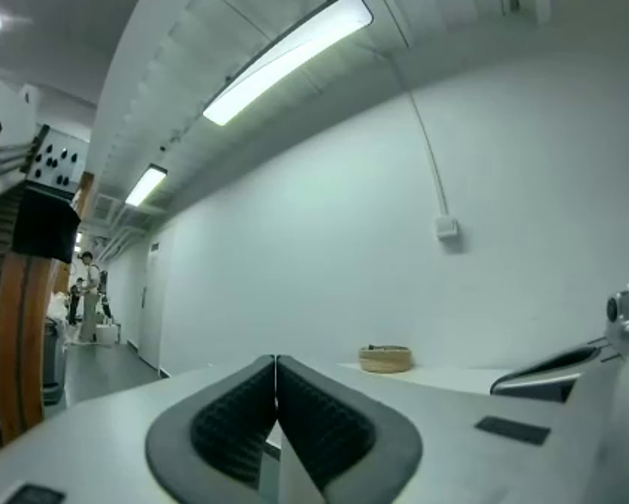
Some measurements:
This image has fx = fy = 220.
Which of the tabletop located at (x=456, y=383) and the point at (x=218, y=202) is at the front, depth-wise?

The tabletop located at (x=456, y=383).

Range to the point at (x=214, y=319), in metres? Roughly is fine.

Around 1.85 metres.

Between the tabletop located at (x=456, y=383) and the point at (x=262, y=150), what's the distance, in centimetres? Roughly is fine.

Around 212 centimetres.

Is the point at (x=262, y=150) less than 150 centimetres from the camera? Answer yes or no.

No.

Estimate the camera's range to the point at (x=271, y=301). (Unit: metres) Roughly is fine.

Around 1.50 metres.

